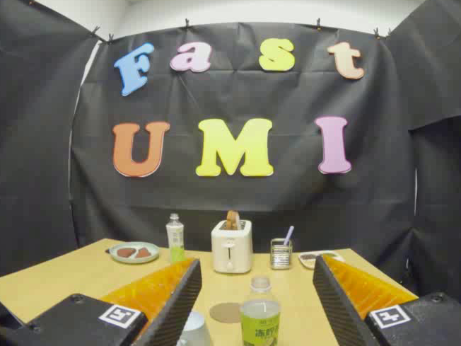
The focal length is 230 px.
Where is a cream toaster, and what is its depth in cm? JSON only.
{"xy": [232, 246], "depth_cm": 66.8}
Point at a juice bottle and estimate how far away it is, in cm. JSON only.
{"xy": [260, 326], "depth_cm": 24.6}
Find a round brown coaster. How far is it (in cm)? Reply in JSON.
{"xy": [226, 313], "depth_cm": 41.7}
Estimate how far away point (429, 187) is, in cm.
85.2
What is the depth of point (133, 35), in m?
1.08
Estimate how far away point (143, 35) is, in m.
1.08
